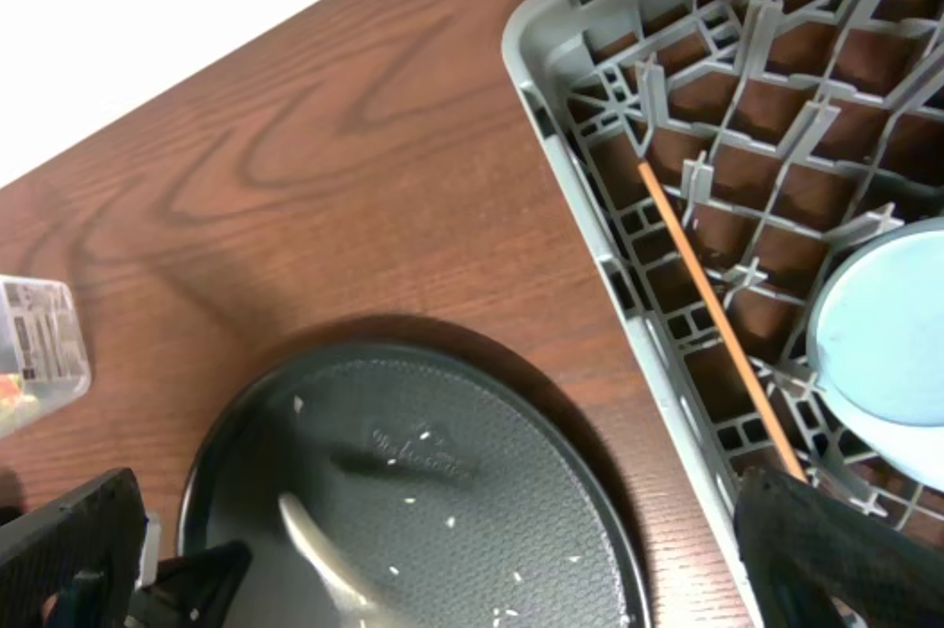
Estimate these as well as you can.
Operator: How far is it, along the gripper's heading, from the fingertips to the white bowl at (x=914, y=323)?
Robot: Something like 13.5 centimeters.
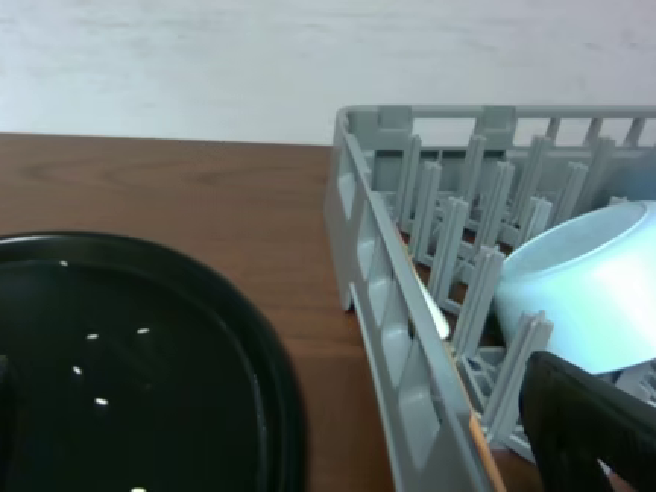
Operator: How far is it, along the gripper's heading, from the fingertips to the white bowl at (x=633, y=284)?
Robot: Something like 11.6 centimeters.
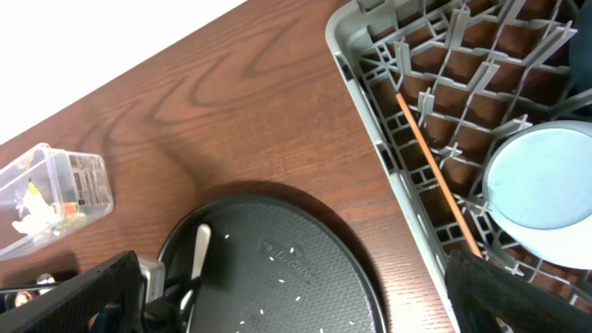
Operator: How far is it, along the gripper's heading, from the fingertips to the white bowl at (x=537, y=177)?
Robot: Something like 13.4 centimeters.
